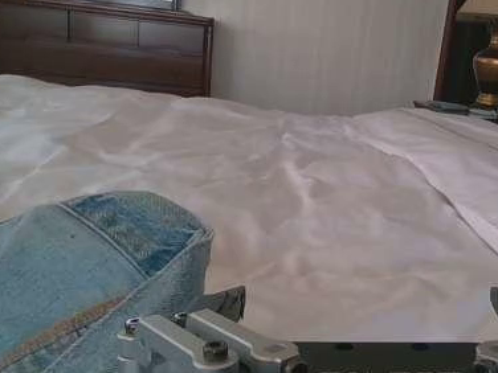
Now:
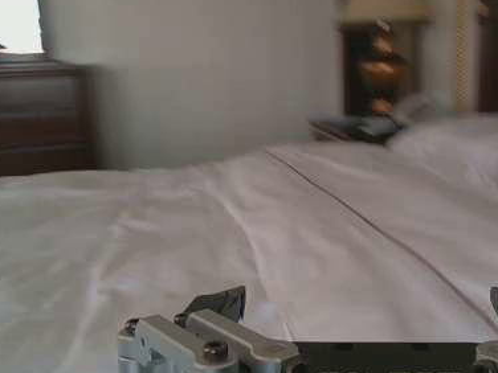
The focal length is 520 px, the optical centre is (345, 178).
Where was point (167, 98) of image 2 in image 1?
[274, 63]
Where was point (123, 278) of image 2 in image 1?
[316, 170]
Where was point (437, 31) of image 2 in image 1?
out of view
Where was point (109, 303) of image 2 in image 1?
[314, 182]
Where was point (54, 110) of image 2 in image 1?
[180, 55]
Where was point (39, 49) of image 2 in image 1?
out of view
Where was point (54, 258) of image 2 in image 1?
[247, 151]
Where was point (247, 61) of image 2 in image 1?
[353, 41]
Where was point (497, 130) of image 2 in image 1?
out of view
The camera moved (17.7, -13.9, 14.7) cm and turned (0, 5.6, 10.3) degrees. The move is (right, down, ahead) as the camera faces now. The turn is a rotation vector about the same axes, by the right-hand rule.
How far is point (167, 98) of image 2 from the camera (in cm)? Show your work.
Same point in image 1: (274, 63)
Lens distortion: small
Corrected for the turn = (274, 63) rotated by (0, -5.6, -10.3) degrees = (202, 80)
Disparity in x = 202 − 167 = 35 px
Pixels from centre = 202 − 345 = -143 px
Depth = (focal length × move right − pixels from centre × move ahead) ÷ disparity = (520 × 17.7 − (-143) × 14.7) ÷ 35 = (9204 − (-2102.1)) ÷ 35 = 11306.1 ÷ 35 = 323.0 cm
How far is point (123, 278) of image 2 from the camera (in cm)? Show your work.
Same point in image 1: (316, 170)
Lens distortion: small
Corrected for the turn = (316, 170) rotated by (0, -5.6, -10.3) degrees = (264, 180)
Disparity in x = 264 − 123 = 141 px
Pixels from centre = 264 − 345 = -81 px
Depth = (focal length × move right − pixels from centre × move ahead) ÷ disparity = (520 × 17.7 − (-81) × 14.7) ÷ 141 = (9204 − (-1190.7)) ÷ 141 = 10394.7 ÷ 141 = 73.7 cm
